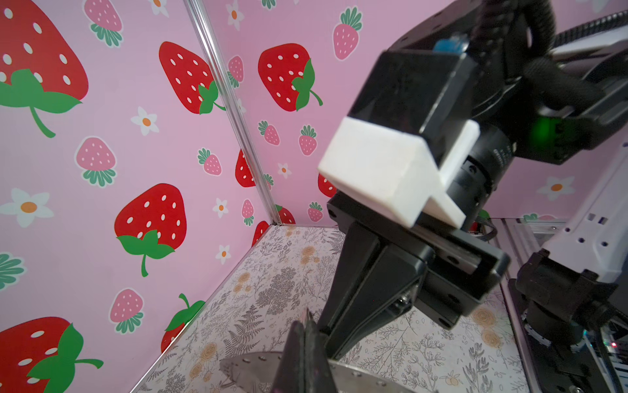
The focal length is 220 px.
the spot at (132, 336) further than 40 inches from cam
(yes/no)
no

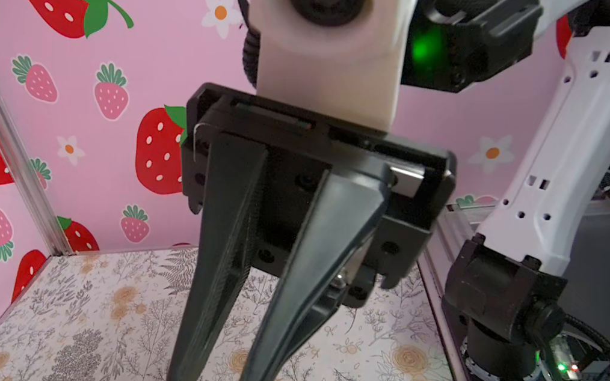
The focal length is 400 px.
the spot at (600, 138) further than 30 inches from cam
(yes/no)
no

